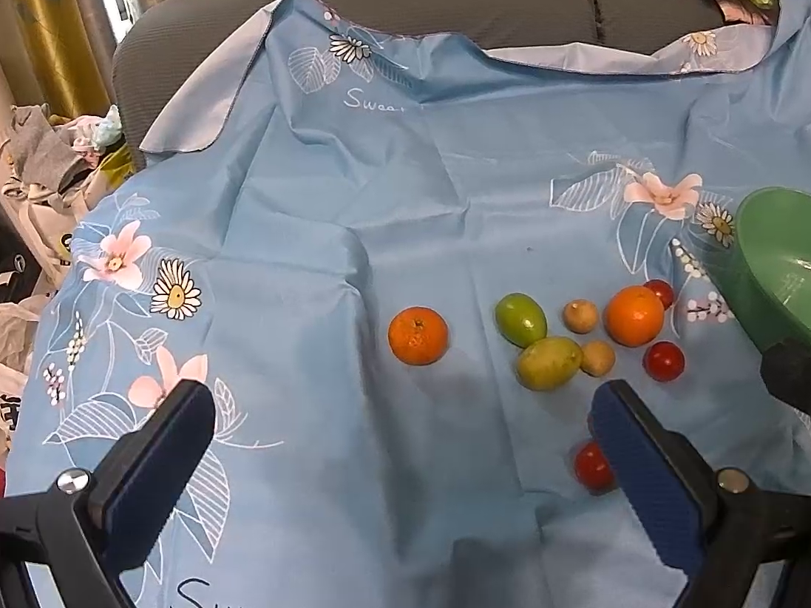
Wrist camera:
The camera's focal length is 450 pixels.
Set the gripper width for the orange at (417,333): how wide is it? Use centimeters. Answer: 4.2 centimeters
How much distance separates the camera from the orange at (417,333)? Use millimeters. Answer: 305 millimeters
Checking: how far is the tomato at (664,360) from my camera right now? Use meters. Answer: 0.278 meters
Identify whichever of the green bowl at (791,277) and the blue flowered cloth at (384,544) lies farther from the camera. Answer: The green bowl
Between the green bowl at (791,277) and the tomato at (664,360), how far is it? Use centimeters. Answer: 20.3 centimeters
